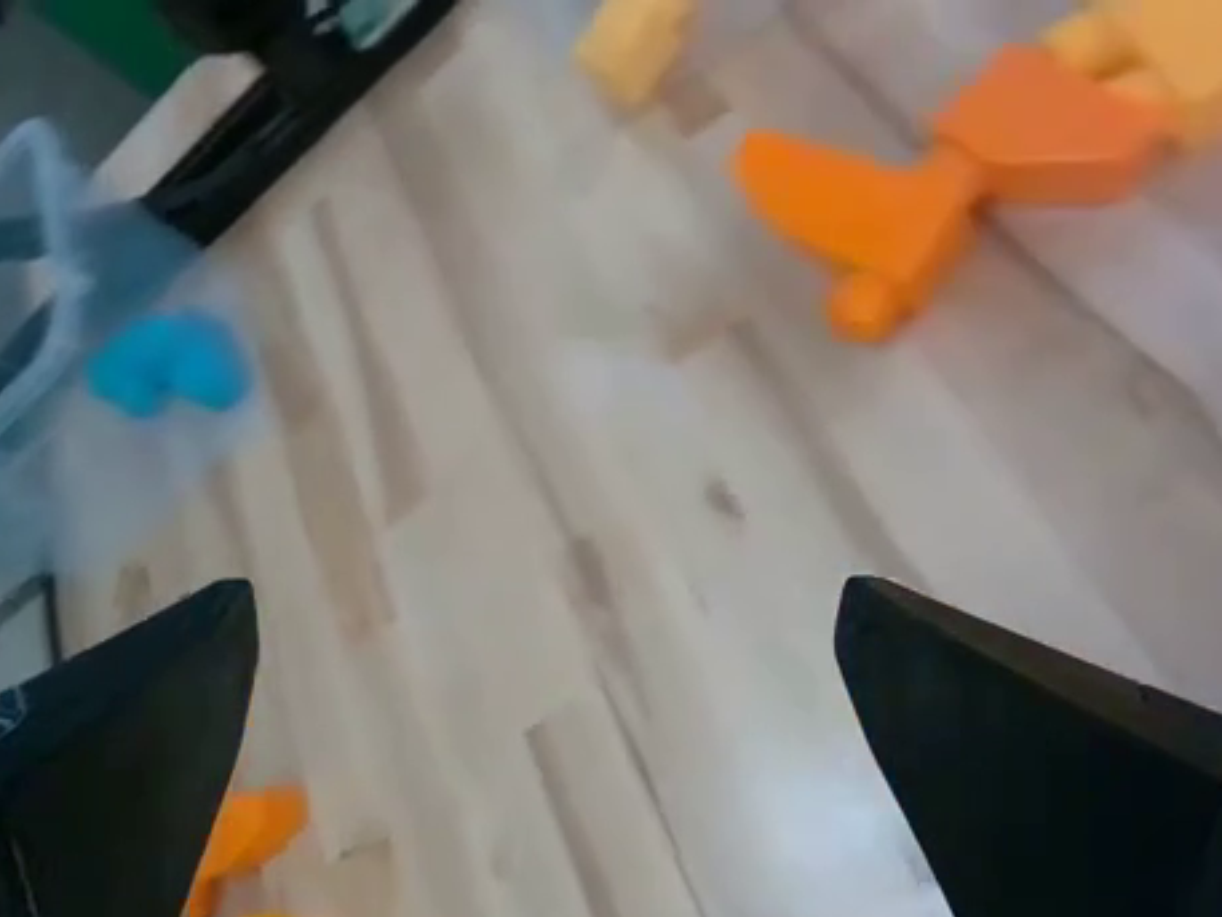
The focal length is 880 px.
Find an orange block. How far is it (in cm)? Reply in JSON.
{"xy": [1062, 137], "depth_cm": 29.2}
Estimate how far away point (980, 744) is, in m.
0.082
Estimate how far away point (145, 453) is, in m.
0.606
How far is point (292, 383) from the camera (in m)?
0.535
